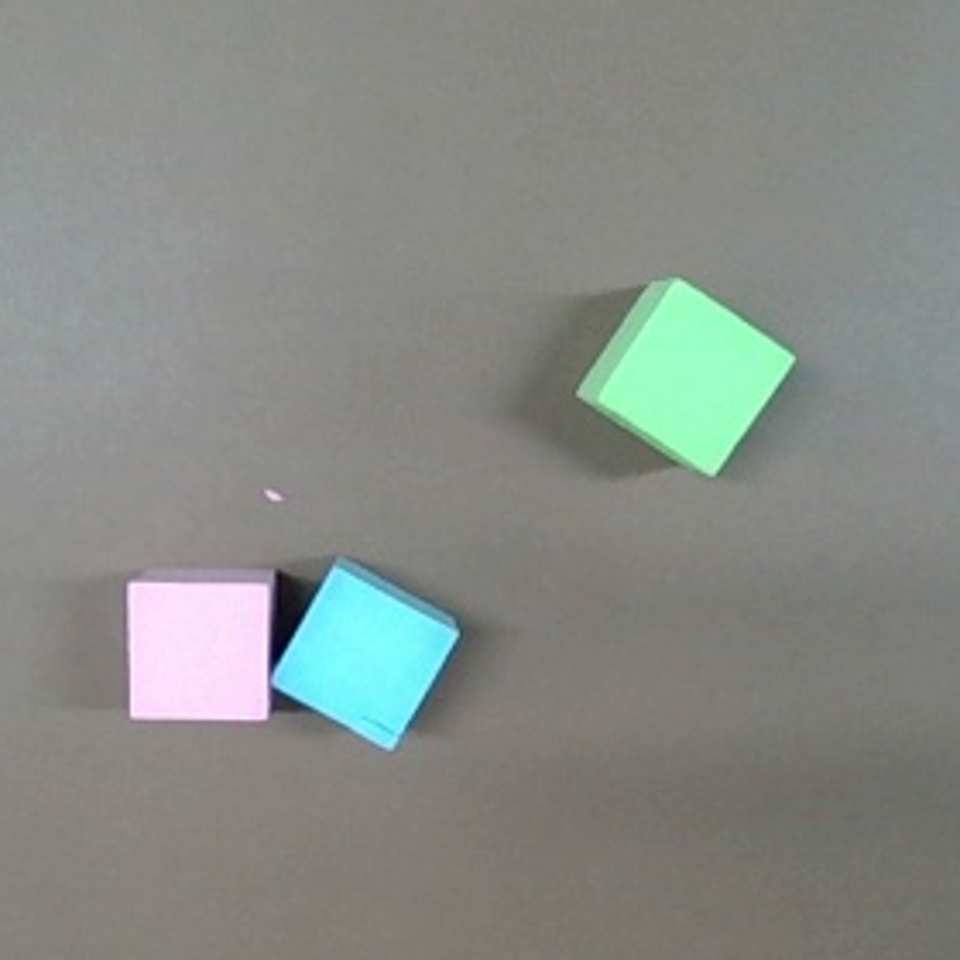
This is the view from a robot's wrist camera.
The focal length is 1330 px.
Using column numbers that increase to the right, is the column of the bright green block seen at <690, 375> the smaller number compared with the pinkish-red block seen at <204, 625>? no
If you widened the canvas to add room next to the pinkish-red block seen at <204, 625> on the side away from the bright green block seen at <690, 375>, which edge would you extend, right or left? left
